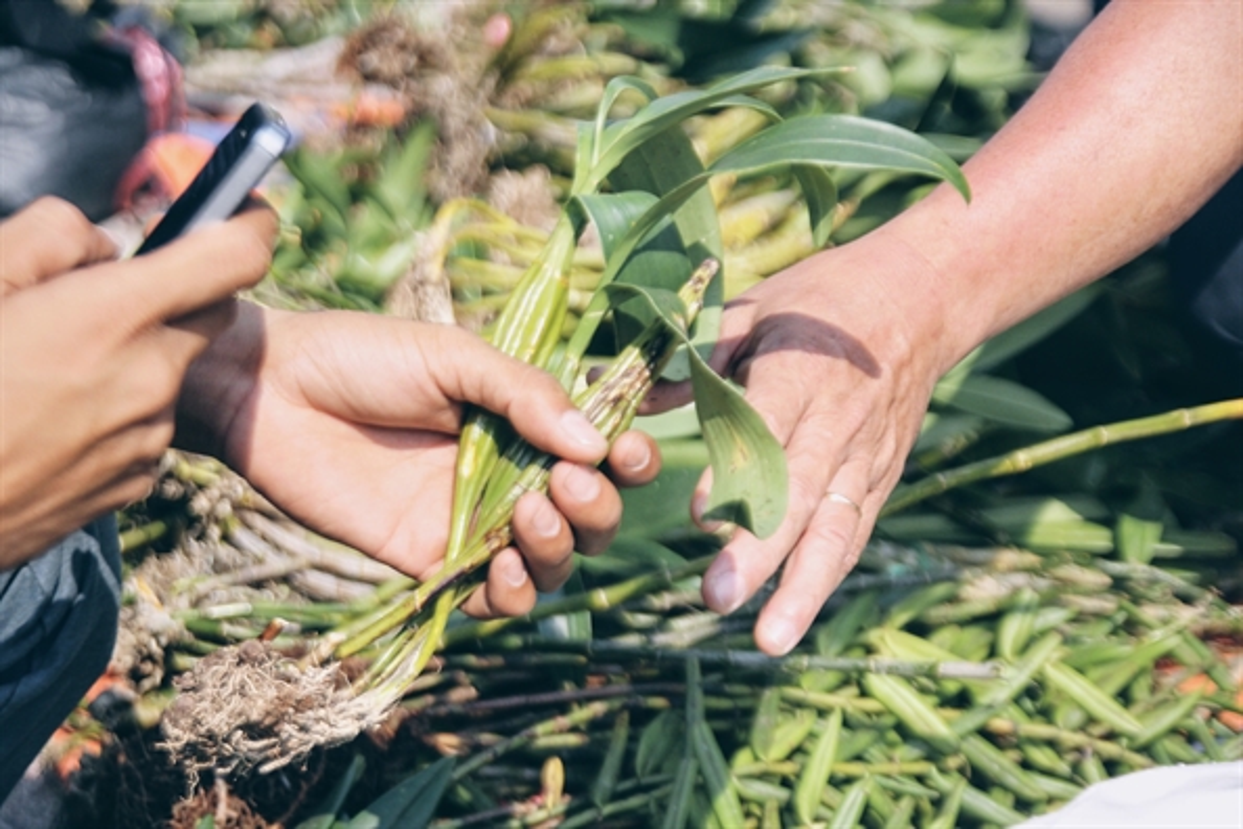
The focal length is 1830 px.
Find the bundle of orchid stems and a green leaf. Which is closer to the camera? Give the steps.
Bundle of orchid stems: pixel (534, 325), depth: about 83.0 cm
Green leaf: pixel (802, 158), depth: about 73.3 cm
Compare the depths: 73.3 < 83.0
Closer: green leaf
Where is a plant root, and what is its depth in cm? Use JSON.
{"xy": [260, 712], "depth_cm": 75.7}
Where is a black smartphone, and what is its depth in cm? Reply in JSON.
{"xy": [224, 176], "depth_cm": 68.6}
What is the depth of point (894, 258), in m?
0.857
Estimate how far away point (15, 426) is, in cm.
63.9
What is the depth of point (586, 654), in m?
0.915
